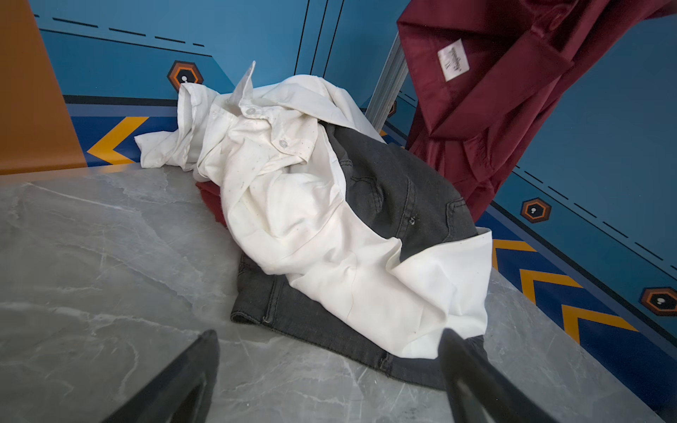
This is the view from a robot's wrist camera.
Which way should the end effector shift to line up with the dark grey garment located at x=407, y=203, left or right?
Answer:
right
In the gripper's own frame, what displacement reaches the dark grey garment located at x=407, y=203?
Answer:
10.1 centimeters to the right, 4.3 centimeters down and 21.0 centimeters forward
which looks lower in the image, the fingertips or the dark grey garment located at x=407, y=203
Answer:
the fingertips
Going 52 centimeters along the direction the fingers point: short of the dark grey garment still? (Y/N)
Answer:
N
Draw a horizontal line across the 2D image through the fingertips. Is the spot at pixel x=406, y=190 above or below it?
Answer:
above
